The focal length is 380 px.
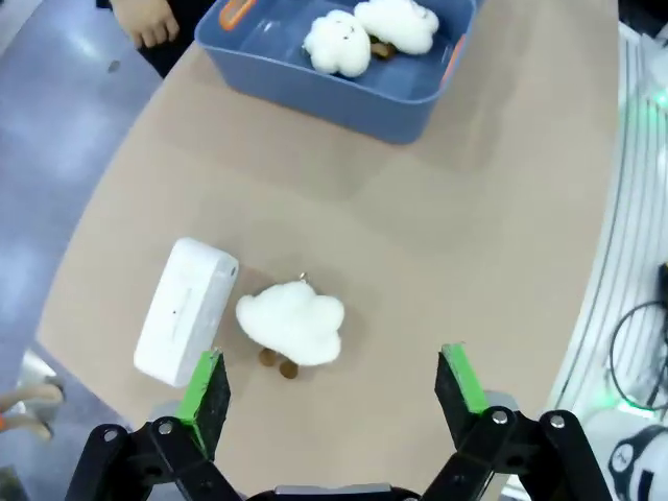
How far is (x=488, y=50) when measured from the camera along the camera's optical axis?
428mm

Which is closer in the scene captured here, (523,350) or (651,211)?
(523,350)

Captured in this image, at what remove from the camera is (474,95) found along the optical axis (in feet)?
1.356

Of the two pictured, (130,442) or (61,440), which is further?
(61,440)

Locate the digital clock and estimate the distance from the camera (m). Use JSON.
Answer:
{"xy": [186, 309], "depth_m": 0.309}

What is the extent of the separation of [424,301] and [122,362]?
0.337 metres

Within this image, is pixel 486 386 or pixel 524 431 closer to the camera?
pixel 524 431

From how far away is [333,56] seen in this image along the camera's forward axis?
0.381 meters

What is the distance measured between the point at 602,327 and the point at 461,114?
1.307ft

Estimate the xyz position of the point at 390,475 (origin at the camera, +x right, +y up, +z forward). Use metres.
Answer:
(0.057, -0.219, 0.332)

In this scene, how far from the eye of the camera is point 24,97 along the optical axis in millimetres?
1529

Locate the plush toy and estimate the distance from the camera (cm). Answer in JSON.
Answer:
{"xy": [293, 323], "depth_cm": 33.3}

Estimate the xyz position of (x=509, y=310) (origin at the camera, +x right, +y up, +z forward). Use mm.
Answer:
(182, -56, 360)

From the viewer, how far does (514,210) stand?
15.01 inches

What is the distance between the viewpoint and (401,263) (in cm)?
37.7

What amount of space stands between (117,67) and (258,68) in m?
1.676

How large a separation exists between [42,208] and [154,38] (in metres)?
1.350

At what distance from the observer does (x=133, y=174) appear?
0.416 meters

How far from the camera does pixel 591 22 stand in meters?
0.440
